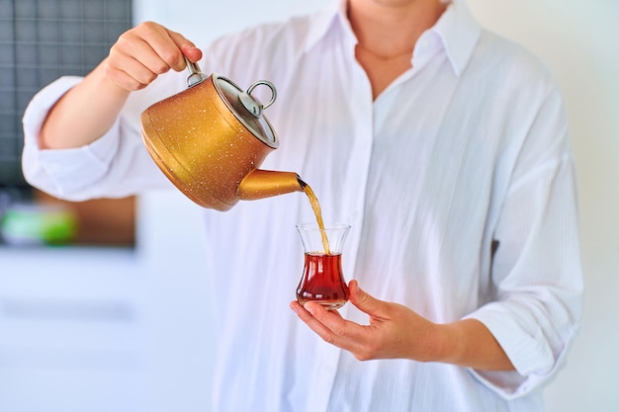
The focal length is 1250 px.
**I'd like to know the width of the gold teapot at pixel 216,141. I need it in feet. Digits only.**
0.5

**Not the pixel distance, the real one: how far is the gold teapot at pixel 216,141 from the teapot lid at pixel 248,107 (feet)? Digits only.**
0.2

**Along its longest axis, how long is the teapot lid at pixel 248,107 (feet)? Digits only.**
0.4

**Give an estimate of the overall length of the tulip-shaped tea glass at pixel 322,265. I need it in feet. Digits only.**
0.3

